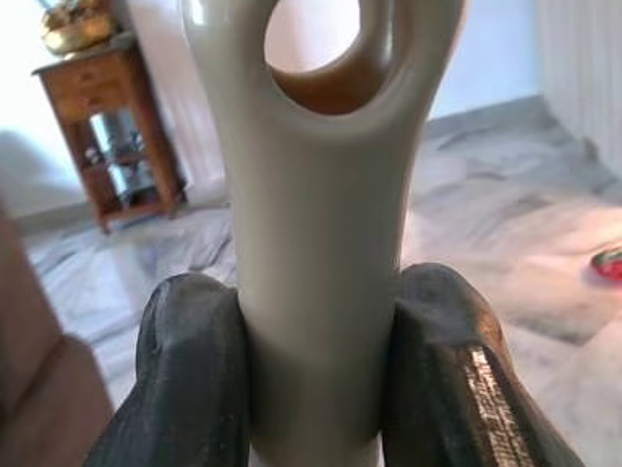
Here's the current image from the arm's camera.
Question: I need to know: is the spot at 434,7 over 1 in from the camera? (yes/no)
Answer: yes

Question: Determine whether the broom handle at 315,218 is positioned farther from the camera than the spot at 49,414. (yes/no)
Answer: no

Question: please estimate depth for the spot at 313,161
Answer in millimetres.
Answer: About 67 mm.

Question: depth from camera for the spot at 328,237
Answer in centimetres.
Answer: Approximately 7.2 cm.

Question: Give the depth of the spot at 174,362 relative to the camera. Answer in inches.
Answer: The spot at 174,362 sits about 2.8 in away.

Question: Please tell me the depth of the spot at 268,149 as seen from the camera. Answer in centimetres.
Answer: The spot at 268,149 sits about 6.8 cm away.

